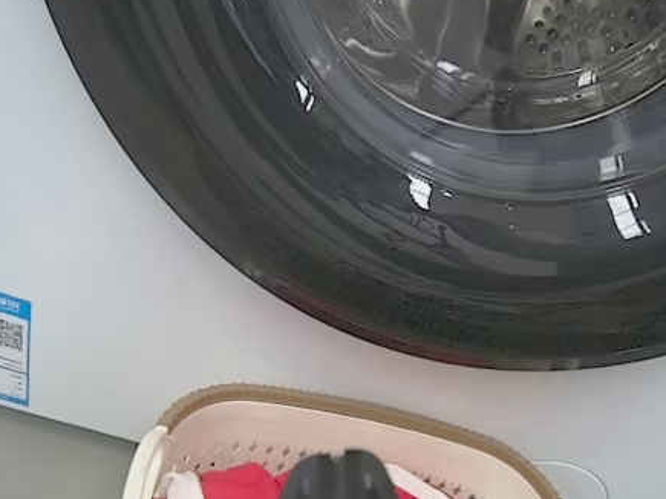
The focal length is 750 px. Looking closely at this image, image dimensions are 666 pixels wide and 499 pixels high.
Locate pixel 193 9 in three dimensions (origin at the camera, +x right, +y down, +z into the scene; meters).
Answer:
(-0.062, -0.107, 0.352)

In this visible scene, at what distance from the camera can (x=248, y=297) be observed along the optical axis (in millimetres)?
461

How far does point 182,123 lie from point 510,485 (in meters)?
0.32

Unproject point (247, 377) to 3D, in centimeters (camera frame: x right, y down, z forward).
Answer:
(-5.8, 8.7, 50.0)

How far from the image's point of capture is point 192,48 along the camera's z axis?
0.36m

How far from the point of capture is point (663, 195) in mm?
383

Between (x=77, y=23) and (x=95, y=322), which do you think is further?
(x=95, y=322)

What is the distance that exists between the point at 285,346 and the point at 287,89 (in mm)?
174

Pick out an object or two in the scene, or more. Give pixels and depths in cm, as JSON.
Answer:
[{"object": "closed washing machine door", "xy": [178, 100], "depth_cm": 36.3}]

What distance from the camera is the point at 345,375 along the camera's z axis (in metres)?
0.49

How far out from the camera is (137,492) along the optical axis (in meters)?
0.38

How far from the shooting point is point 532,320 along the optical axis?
404mm

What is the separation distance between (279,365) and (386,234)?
0.14 metres

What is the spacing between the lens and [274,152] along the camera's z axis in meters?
0.38

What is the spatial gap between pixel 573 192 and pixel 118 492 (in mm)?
375

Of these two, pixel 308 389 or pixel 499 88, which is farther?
pixel 308 389

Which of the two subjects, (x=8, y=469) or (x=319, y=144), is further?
(x=8, y=469)

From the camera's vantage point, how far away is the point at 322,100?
395mm
